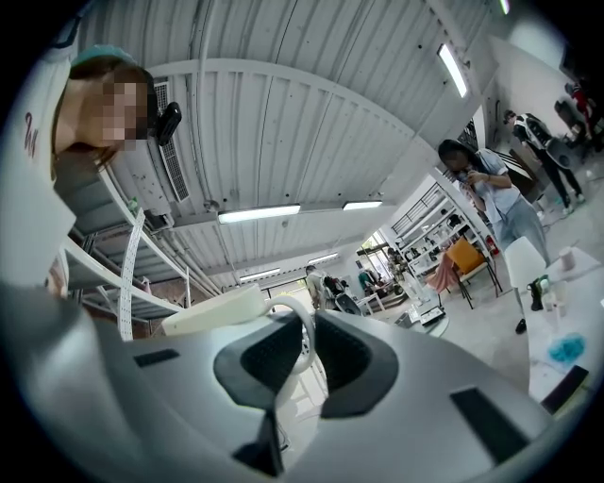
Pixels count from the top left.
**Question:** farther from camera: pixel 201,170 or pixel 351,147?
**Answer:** Pixel 351,147.

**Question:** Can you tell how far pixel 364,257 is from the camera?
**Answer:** 6.67 m.

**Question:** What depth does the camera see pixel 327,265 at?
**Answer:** 6.11 m.

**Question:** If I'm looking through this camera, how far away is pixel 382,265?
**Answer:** 6.30 m.

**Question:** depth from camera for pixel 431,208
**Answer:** 3.06 m.

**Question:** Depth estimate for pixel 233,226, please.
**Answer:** 2.53 m.

